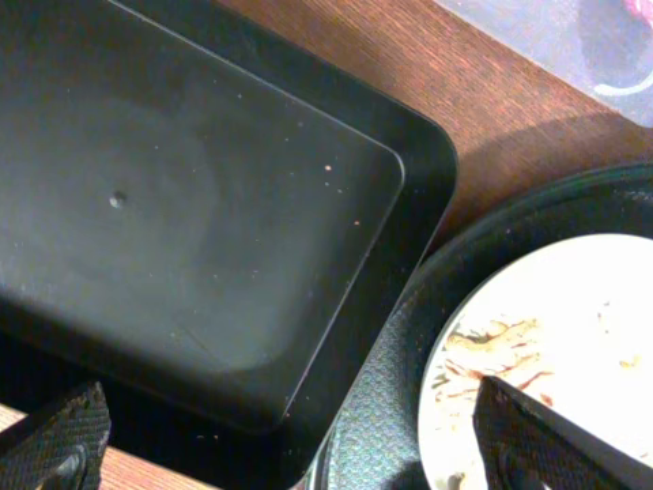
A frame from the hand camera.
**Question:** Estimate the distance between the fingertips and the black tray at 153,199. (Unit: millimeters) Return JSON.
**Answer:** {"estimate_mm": 151}

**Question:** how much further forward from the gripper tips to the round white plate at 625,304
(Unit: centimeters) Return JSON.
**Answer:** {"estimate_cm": 13.4}

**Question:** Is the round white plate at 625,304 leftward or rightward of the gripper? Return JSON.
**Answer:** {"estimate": "right"}

